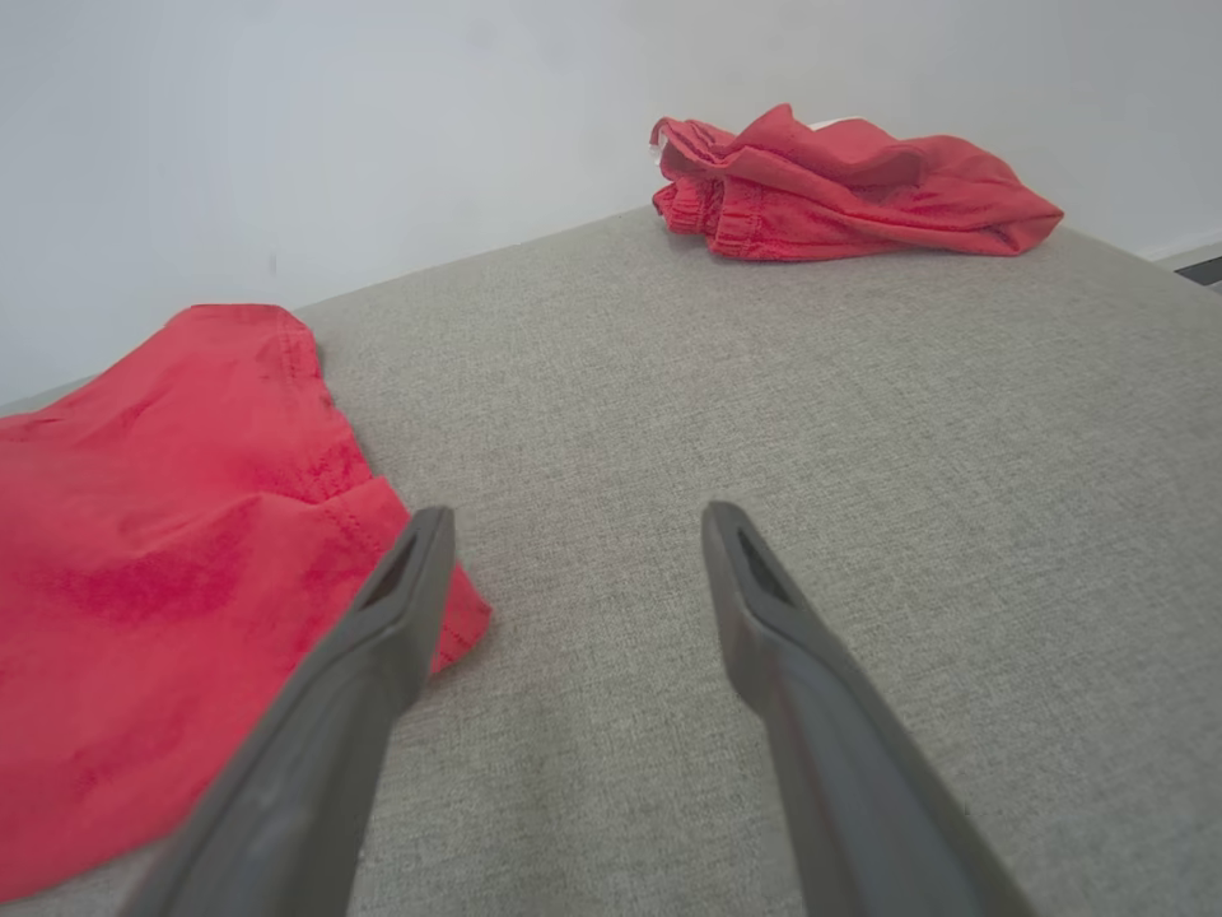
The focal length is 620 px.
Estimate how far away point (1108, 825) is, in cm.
11.6
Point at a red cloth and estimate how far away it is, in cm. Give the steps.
Location: (793, 192)
Opposite edges: (669, 185), (1016, 177)
Span in the image = sqrt((1016 - 669)^2 + (185 - 177)^2) = 347 px
True span: about 16.0 cm
Depth = focal length * true span / span in the image = 620 * 16.0 / 347 = 28.6 cm
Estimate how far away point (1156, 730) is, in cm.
12.5
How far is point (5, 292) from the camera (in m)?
0.514
